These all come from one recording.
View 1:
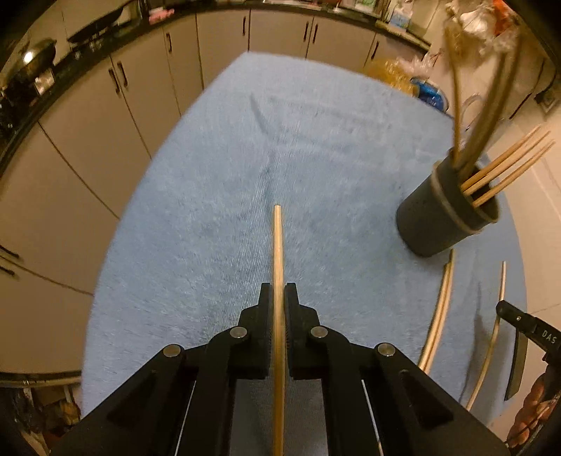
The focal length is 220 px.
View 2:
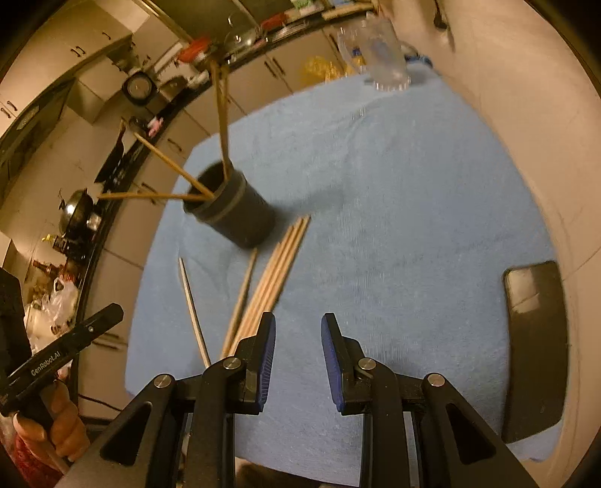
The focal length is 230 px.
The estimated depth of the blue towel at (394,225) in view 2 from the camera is 225 millimetres.
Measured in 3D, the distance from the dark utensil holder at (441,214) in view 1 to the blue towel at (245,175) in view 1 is 194 millimetres.
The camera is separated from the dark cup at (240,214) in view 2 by 259 millimetres.
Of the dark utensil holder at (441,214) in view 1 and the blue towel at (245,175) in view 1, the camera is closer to the dark utensil holder.
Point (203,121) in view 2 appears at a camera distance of 1377 millimetres.
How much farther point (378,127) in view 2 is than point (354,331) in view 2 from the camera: 90 millimetres.
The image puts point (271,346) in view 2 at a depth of 102 millimetres.
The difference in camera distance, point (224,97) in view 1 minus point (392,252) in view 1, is 74 millimetres.
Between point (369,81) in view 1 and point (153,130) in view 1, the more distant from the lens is point (153,130) in view 1.
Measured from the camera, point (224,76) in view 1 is 303 millimetres away.
